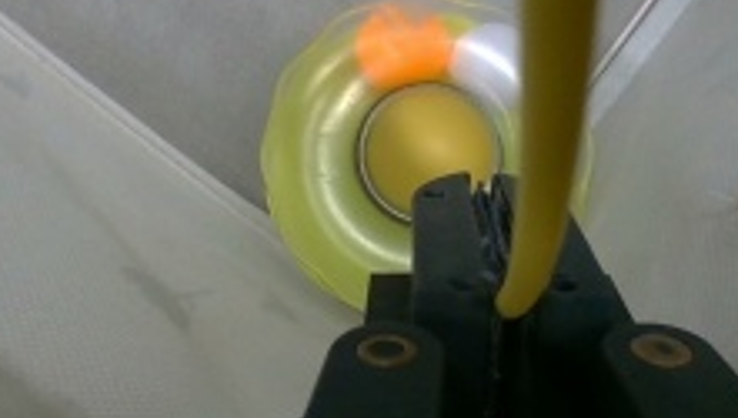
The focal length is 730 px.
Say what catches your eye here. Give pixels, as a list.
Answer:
- blurred round yellow-green disc (318, 148)

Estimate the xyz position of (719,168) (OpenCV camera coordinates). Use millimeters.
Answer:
(70, -8, 140)

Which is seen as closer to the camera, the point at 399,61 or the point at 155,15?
the point at 399,61

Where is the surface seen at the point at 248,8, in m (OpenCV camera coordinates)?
(-0.042, -0.070, 0.255)

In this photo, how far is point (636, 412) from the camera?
2.47 inches

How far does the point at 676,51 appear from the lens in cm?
22.4

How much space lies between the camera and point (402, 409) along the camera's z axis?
6.6cm

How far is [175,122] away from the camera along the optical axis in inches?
10.27

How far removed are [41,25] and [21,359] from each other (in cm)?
19.7

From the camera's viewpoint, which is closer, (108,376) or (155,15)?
(108,376)

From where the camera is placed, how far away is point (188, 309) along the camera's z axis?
15.4 centimetres

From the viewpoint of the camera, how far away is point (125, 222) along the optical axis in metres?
0.178

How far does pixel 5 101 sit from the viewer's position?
0.649 ft

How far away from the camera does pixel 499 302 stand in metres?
0.084

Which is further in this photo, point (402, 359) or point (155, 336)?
point (155, 336)
